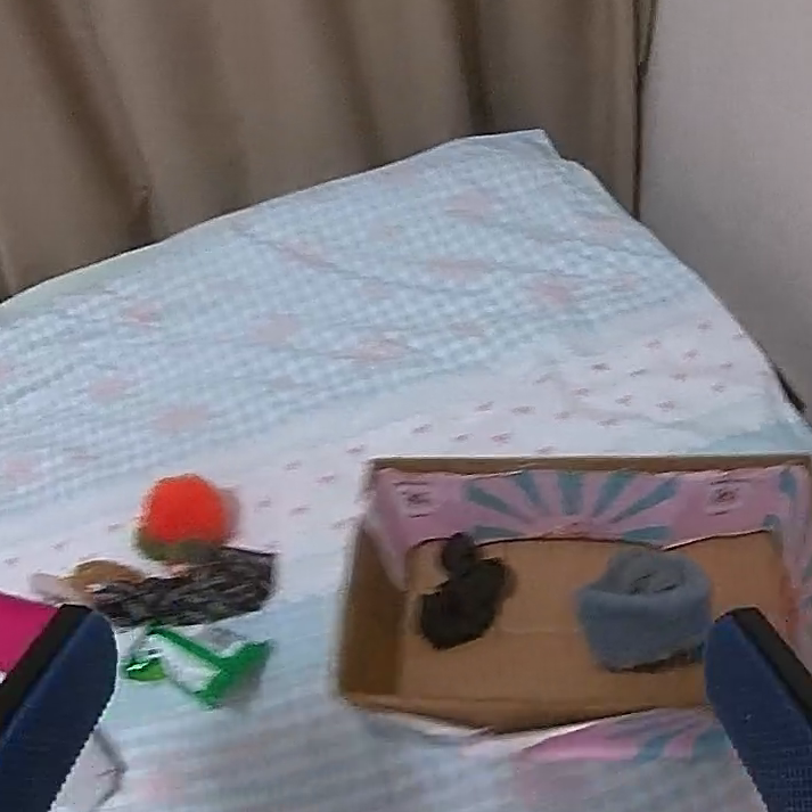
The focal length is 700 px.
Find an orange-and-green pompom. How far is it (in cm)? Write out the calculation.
Pixel: (182, 513)
Edges: (176, 567), (198, 476)
Span in pixels = √((198 − 176)² + (567 − 476)²) = 94 px
Physical span ≈ 7.3 cm
Depth = focal length × physical span / span in pixels = 700 × 7.3 / 94 = 54.4 cm
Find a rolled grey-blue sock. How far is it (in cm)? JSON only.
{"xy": [644, 607], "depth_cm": 39.2}
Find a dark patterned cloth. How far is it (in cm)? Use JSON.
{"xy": [199, 590], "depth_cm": 49.2}
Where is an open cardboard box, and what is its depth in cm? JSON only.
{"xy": [370, 653], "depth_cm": 42.4}
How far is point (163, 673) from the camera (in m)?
0.47
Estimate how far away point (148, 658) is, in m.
0.46
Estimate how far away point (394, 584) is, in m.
0.47
